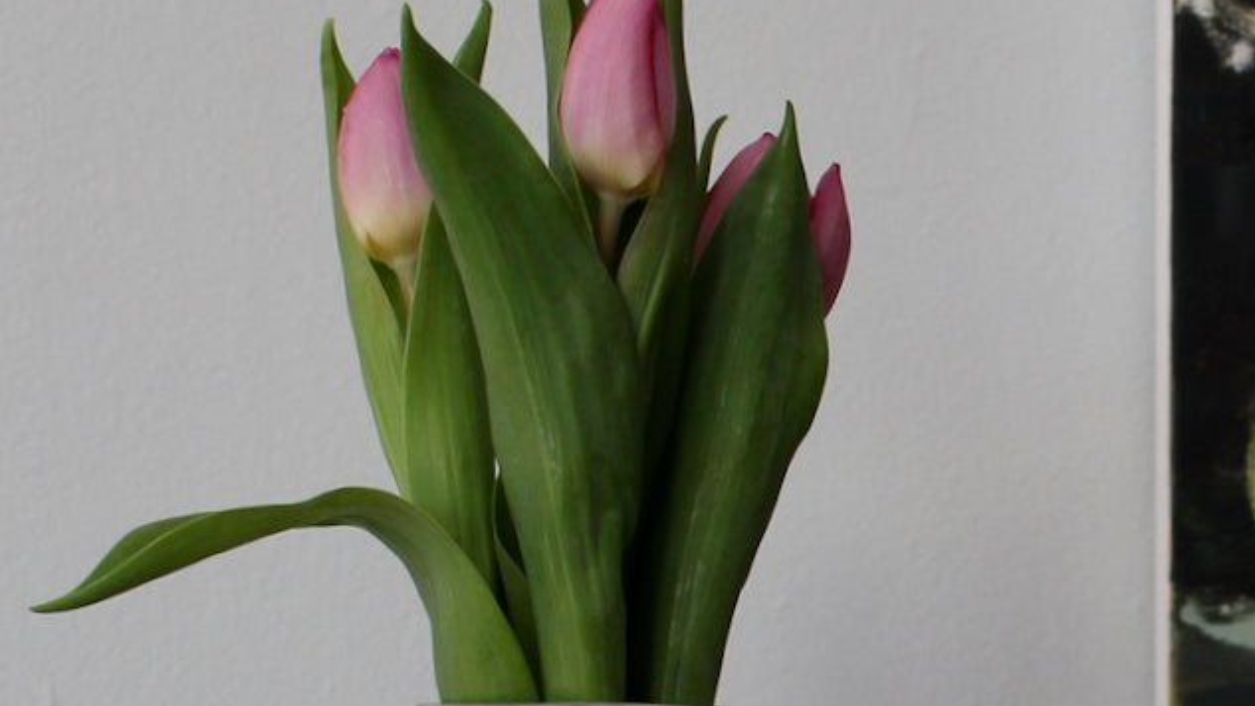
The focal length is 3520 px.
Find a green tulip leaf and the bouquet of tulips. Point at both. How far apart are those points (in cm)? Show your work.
Green tulip leaf: pixel (540, 369), depth ≈ 76.3 cm
Bouquet of tulips: pixel (562, 352), depth ≈ 76.1 cm
Offset across the image ≈ 0.6 cm
Depth offset = 76.3 - 76.1 = 0.2 cm
Straight-line distance = sqrt(offset across the image^2 + depth offset^2) = sqrt(0.6^2 + 0.2^2) = 0.6 cm
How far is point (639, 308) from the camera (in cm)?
79.1
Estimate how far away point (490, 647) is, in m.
0.78
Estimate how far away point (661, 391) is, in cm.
79.5
